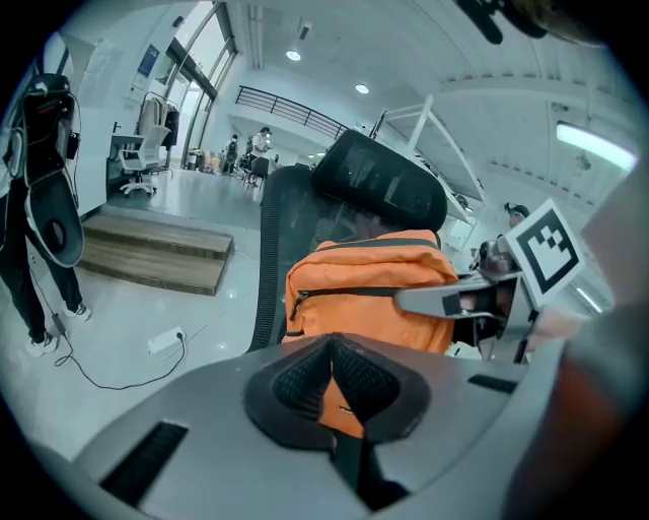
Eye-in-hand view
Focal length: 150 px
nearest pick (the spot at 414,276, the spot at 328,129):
the spot at 414,276
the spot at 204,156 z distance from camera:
3.19 metres
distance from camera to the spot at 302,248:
0.34 metres
